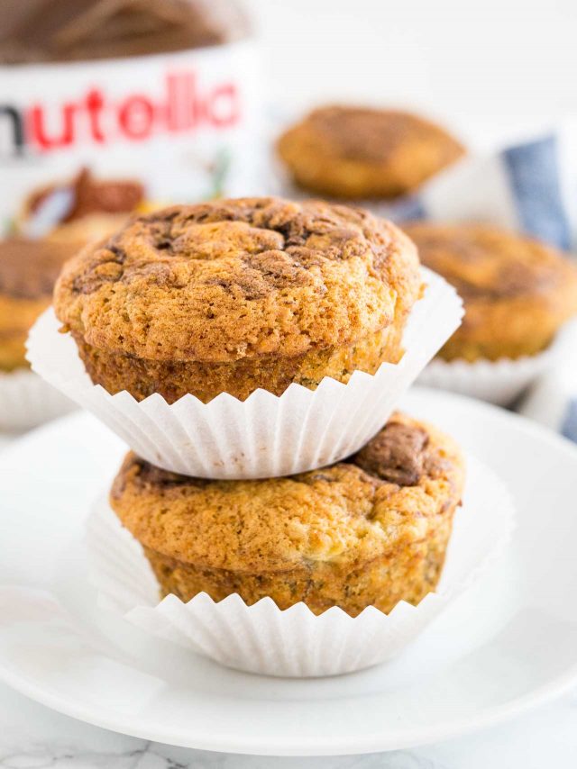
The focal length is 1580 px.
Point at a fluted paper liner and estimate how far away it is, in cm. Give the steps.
Location: (262, 414)
Edge pixels: (50, 382), (450, 335)
Apparent size = sqrt((450 - 50)^2 + (382 - 335)^2) = 403 px
Actual size: about 7.9 cm
Distance = focal length * actual size / apparent size = 1580 * 7.9 / 403 = 31.0 cm
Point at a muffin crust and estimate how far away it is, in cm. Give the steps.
Location: (238, 298)
Edge pixels: (57, 314), (419, 279)
Apparent size = sqrt((419 - 57)^2 + (314 - 279)^2) = 364 px
Actual size: about 6.9 cm
Distance = focal length * actual size / apparent size = 1580 * 6.9 / 364 = 30.0 cm
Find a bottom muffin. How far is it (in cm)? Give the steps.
Location: (305, 525)
Edge pixels: (137, 538), (453, 511)
Apparent size = sqrt((453 - 137)^2 + (538 - 511)^2) = 317 px
Actual size: about 6.2 cm
Distance = focal length * actual size / apparent size = 1580 * 6.2 / 317 = 30.9 cm
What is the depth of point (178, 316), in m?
0.289
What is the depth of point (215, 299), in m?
0.291
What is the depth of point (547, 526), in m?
0.356
